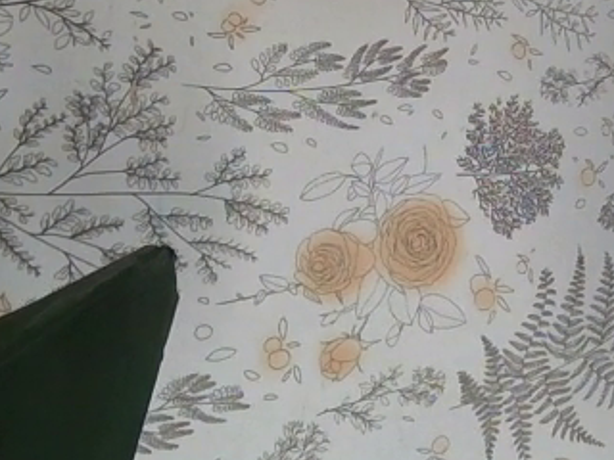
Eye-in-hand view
How far away does the point at column 198, row 273 sit from the point where this was shot? Reply in plain English.
Measured from the camera, the point at column 198, row 273 is 28.4 cm away.

Pick the nearer of the point at column 551, row 73 and the point at column 227, row 296. Reply in plain English.
Of the point at column 551, row 73 and the point at column 227, row 296, the shallower in depth is the point at column 227, row 296.

What's the z-distance of the point at column 313, row 43 from the camera? Reply in plain English.
By my estimate, the point at column 313, row 43 is 29.1 cm from the camera.

Judging from the image, how far is the point at column 125, row 137 from the point at column 227, row 296? Reply in plain English.
A straight line from the point at column 125, row 137 to the point at column 227, row 296 would be 6.9 cm long.

The point at column 369, row 52 is how far from the point at column 551, row 73? Reply in plain English.
A string stretched from the point at column 551, row 73 to the point at column 369, row 52 would measure 9.5 cm.

Report the depth value at the point at column 125, row 137. Reply in plain English.
The point at column 125, row 137 appears at a camera distance of 27.0 cm.

Quick check: how far is the point at column 225, row 23 from the point at column 313, row 43? Reply in plain English.
From the point at column 225, row 23 to the point at column 313, row 43 it is 3.5 cm.

